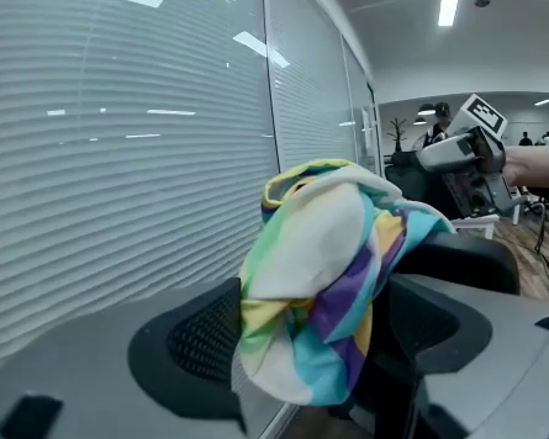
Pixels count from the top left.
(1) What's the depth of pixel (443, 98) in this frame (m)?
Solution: 1.922
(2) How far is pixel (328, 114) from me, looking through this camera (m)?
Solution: 0.959
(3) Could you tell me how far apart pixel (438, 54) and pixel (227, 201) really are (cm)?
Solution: 385.6
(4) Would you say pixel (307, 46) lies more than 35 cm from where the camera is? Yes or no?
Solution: Yes.
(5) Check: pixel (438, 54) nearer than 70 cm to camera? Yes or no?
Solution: No.
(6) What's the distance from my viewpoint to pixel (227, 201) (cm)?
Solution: 49.6
